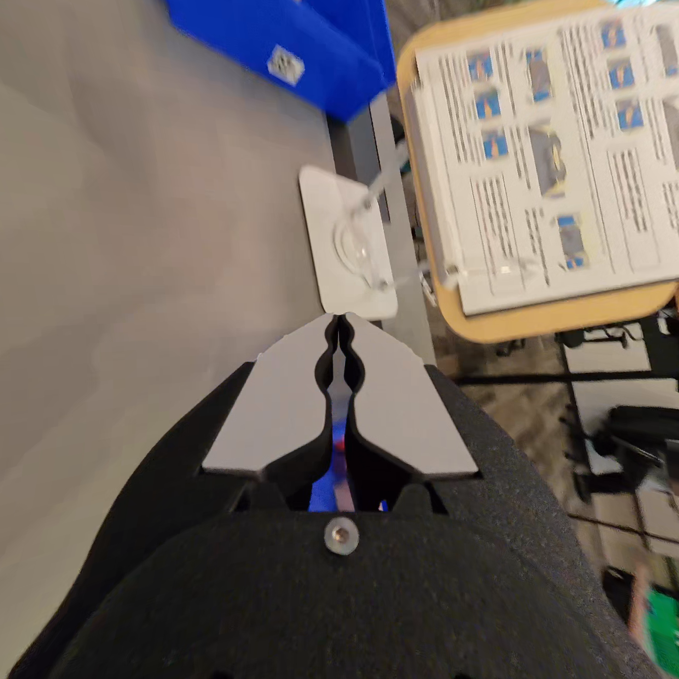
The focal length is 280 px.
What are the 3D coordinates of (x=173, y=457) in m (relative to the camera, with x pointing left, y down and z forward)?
(0.038, 0.027, 0.065)

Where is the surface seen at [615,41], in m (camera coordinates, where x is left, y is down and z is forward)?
(-0.281, -0.305, 0.291)

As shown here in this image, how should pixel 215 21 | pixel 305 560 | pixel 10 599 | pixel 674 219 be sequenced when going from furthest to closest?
pixel 215 21
pixel 674 219
pixel 10 599
pixel 305 560

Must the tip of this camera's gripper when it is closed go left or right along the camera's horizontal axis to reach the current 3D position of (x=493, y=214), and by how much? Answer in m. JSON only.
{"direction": "right", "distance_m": 0.159}

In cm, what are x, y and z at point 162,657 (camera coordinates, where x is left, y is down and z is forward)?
(2.3, 4.2, 3.7)

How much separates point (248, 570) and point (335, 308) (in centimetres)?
37.1

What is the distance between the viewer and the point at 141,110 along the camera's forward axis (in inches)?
11.22

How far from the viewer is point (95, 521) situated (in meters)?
0.220

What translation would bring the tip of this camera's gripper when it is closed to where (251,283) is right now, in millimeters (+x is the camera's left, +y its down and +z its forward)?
(104, -55, 192)

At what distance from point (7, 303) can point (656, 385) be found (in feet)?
15.346

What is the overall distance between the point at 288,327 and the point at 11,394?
0.775 ft

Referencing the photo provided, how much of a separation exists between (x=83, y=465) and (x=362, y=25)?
0.675 metres

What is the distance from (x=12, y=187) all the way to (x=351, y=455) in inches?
12.88

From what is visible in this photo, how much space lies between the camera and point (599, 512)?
359.0cm

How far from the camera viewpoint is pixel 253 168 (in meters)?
0.359

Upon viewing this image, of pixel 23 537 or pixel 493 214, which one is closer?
pixel 23 537

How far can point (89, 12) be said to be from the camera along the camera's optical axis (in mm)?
268

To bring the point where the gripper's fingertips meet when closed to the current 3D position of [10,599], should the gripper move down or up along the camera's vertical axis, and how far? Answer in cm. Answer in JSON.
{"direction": "down", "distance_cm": 18.3}

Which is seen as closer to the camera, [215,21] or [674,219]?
[674,219]

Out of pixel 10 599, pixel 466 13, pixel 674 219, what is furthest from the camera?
pixel 466 13

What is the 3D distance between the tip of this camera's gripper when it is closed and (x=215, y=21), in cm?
40.4

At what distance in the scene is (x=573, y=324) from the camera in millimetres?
289

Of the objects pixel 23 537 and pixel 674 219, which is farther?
pixel 674 219

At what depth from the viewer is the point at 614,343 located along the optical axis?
3254 mm

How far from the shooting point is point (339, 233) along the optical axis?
427 millimetres

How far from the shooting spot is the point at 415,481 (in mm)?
62

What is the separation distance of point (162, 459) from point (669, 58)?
0.544 metres
